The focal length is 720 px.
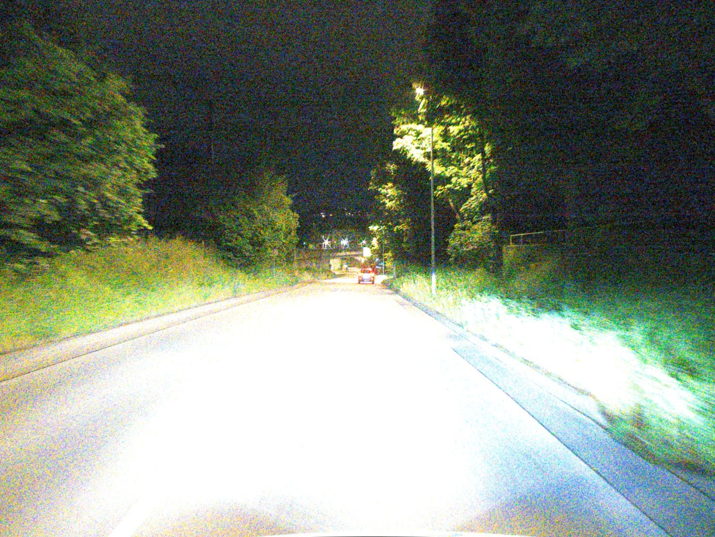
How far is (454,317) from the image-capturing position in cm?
1880

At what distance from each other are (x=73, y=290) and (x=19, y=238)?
2.52 m

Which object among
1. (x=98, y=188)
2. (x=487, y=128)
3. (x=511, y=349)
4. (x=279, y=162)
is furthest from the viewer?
(x=279, y=162)

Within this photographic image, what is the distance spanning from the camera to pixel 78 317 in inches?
572

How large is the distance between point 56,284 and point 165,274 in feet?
34.6

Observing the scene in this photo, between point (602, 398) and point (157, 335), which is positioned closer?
point (602, 398)

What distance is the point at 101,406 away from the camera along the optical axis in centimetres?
781

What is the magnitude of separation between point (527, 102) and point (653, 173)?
11398 mm

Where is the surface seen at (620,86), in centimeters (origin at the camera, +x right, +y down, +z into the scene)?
(540, -356, 1475)

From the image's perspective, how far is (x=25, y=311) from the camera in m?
14.3

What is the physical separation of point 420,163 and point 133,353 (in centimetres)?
2545

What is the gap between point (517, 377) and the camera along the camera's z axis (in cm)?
1005

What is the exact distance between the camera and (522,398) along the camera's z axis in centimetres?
844

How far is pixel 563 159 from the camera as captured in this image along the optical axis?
55.0ft

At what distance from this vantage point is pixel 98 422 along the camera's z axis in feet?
23.3

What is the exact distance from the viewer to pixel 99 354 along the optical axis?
1250 cm

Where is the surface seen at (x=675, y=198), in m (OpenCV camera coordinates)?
(11.23, -2.34, 25.33)

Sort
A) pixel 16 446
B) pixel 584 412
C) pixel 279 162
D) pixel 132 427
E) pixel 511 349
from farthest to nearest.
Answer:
1. pixel 279 162
2. pixel 511 349
3. pixel 584 412
4. pixel 132 427
5. pixel 16 446

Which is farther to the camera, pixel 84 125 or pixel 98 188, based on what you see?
pixel 98 188

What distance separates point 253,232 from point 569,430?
125 ft

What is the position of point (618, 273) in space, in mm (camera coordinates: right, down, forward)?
(5522, 97, 15199)

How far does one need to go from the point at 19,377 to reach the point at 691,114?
20173mm

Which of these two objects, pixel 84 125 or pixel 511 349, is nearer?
pixel 511 349
